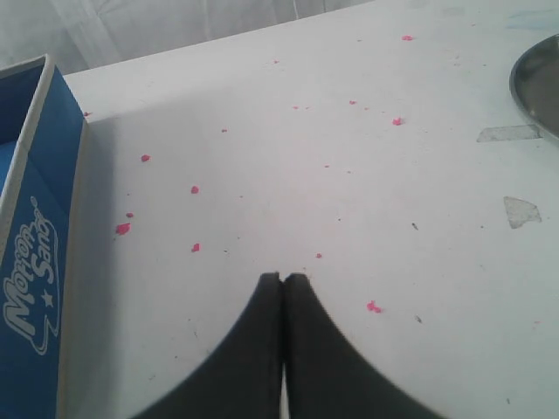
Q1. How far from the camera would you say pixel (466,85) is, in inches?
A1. Pixel (466,85) has a depth from the camera of 17.3 in.

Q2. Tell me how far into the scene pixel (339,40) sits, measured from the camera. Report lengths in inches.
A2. In this image, the depth of pixel (339,40) is roughly 22.9 in.

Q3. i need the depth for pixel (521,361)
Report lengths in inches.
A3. From where the picture was taken, pixel (521,361) is about 9.1 in away.

